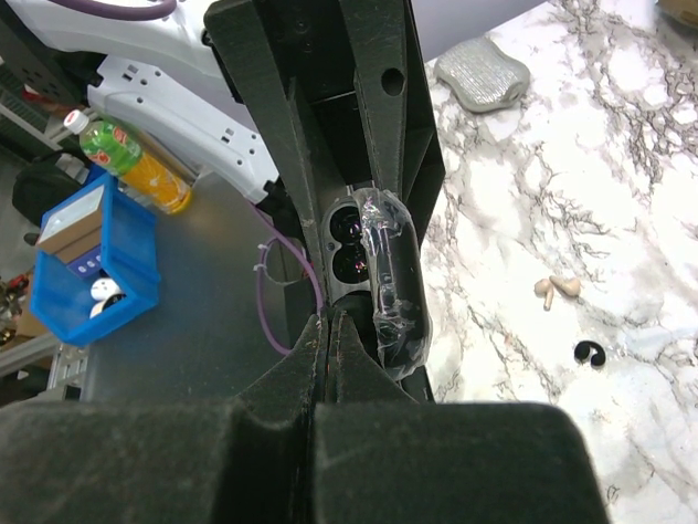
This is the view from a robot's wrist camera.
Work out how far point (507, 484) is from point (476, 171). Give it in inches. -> 22.3
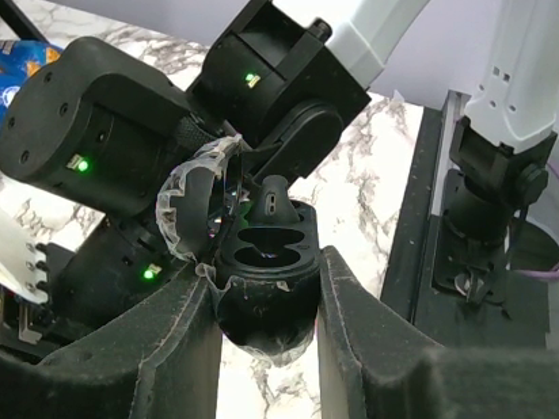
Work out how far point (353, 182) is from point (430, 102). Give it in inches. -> 11.2
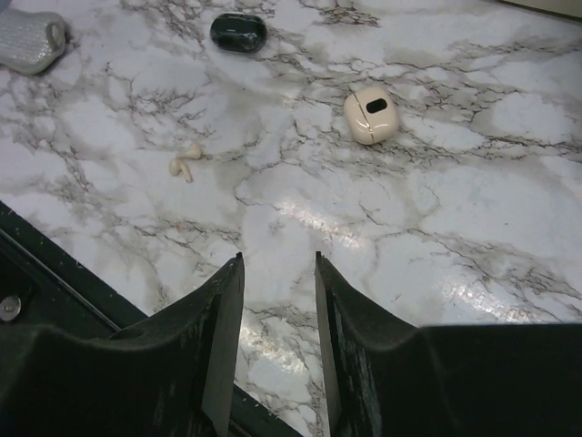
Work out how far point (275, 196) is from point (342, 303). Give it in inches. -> 10.4
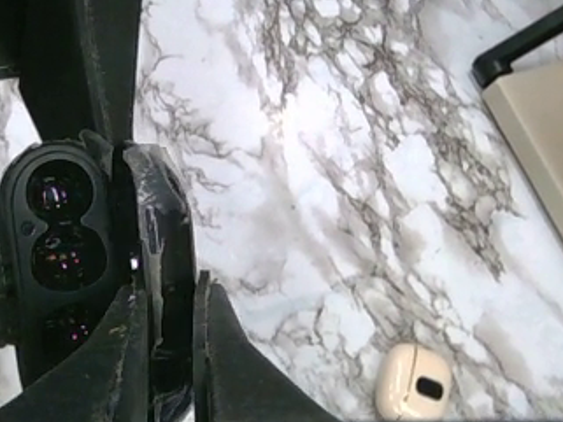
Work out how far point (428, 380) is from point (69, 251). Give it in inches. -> 13.6
